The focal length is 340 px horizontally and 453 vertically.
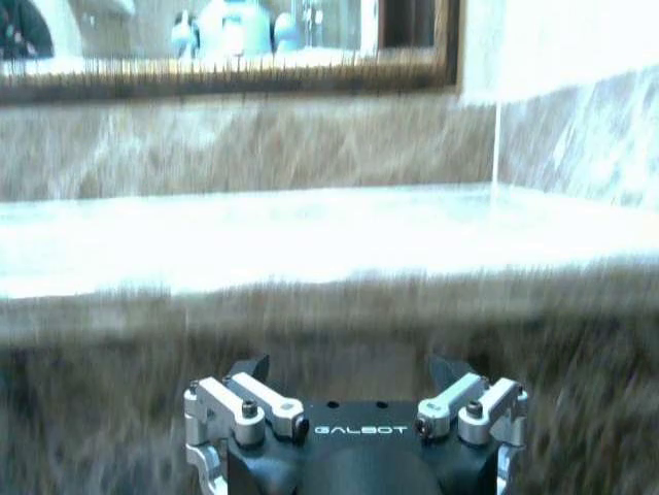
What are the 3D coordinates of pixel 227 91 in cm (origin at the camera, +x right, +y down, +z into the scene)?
(-17.9, -20.8, 56.2)

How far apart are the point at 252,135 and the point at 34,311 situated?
39.1 centimetres

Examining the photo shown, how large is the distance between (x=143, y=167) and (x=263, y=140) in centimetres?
21.0

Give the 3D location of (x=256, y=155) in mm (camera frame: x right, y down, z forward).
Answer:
(-132, -131, 579)

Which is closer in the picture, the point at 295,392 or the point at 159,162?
the point at 295,392

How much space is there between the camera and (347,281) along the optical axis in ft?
0.811

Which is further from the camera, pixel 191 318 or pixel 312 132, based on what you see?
pixel 312 132

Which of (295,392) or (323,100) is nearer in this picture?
(295,392)

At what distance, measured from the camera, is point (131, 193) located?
0.581 meters

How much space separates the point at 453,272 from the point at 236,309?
0.529ft

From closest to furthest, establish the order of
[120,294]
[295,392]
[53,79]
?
[120,294], [295,392], [53,79]

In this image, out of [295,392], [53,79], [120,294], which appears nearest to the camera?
[120,294]

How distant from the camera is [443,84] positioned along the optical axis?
56.8 centimetres

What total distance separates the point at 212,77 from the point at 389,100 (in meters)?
0.298

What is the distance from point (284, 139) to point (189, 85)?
0.555 feet

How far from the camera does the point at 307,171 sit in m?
0.585

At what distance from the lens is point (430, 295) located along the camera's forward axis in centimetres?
24.8

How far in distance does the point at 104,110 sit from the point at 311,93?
13.78 inches

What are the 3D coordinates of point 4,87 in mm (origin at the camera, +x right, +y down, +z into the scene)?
(-538, -207, 546)

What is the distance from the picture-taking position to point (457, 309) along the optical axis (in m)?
0.251

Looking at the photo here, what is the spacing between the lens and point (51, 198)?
0.577m

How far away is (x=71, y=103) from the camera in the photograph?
55.7cm

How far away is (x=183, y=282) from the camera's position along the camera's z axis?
24.3cm
